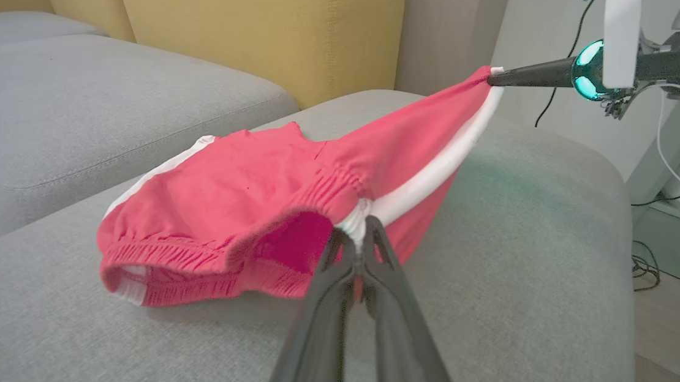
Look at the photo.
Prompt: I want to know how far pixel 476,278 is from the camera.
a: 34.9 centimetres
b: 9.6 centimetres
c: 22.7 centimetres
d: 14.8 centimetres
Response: c: 22.7 centimetres

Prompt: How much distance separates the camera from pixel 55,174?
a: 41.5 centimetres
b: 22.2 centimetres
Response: a: 41.5 centimetres

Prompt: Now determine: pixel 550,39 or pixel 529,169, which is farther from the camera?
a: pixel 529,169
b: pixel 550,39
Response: b: pixel 550,39

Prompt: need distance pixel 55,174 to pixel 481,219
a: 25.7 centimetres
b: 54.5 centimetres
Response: b: 54.5 centimetres

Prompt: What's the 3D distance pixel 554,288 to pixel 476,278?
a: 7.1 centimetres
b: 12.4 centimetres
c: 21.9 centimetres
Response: a: 7.1 centimetres

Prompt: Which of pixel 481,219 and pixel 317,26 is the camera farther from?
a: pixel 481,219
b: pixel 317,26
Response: b: pixel 317,26

